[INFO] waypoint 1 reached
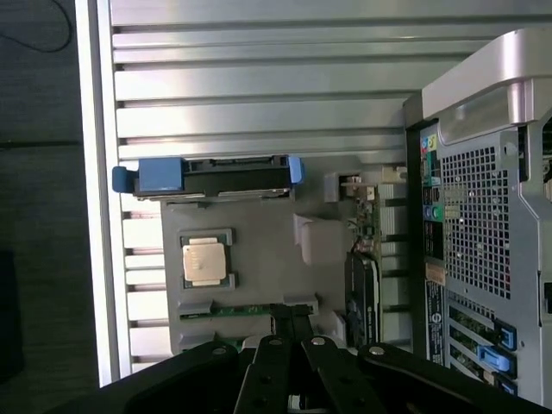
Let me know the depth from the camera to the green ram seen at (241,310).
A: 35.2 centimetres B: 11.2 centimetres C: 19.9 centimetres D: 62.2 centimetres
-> A
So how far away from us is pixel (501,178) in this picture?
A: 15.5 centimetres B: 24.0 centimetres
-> B
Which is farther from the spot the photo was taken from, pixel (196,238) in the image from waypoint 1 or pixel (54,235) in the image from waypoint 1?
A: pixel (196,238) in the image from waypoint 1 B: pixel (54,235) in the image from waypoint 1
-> B
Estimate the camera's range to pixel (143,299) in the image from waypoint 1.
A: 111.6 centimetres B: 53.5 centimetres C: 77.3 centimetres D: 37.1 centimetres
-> D
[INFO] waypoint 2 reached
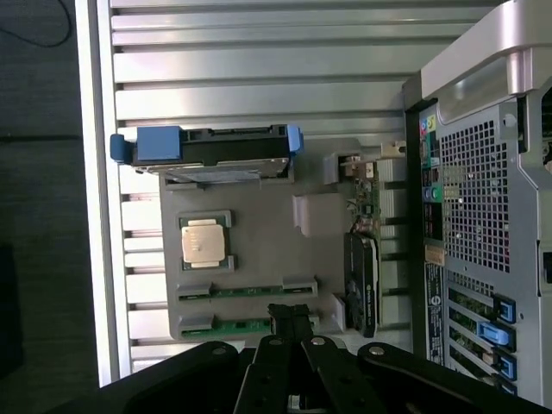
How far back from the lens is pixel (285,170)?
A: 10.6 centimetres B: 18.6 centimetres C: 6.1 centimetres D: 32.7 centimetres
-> D
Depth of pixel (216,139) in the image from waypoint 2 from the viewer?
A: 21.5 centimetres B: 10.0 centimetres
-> A
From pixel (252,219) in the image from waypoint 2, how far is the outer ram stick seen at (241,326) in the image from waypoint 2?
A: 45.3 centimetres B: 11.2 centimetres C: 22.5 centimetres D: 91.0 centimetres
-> B
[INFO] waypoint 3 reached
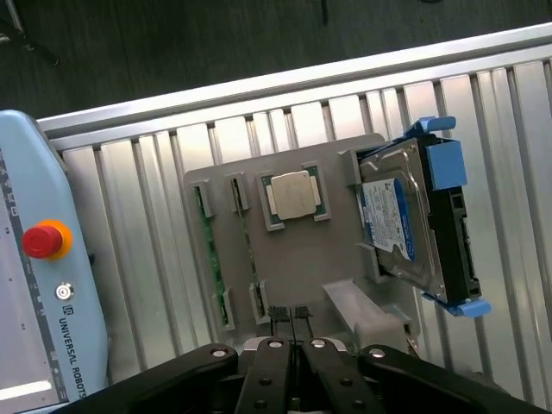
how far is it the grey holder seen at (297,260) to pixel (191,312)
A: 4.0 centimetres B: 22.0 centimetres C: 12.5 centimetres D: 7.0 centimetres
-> C
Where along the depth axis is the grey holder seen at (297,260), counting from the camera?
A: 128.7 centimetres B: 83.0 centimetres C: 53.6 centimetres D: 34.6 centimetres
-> D
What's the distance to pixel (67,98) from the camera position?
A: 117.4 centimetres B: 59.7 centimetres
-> A
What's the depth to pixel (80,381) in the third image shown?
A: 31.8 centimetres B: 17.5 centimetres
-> A
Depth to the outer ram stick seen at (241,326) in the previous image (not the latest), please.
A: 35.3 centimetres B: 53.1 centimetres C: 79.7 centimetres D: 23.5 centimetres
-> A
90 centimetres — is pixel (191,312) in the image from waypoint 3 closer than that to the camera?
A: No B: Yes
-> B
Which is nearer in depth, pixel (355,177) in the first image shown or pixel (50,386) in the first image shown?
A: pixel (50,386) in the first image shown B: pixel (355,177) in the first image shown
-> B
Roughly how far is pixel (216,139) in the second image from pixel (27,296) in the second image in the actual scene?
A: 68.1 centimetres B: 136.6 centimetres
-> B
